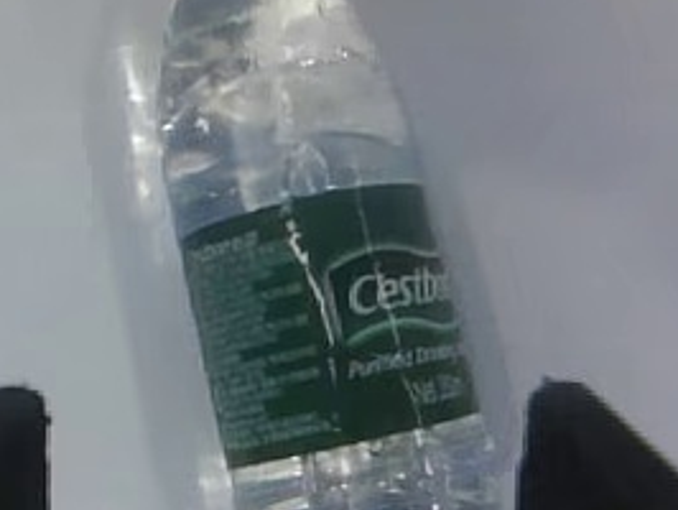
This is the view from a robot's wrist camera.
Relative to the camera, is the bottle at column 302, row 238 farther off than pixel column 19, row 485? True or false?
true

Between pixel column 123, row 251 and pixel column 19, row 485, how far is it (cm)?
21.8cm

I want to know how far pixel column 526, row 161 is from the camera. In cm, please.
33.5cm

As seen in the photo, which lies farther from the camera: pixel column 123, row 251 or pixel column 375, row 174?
pixel column 123, row 251

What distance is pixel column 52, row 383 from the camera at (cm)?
31.5cm

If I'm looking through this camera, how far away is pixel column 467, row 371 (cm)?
28.6cm

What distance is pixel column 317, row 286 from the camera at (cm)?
26.8cm

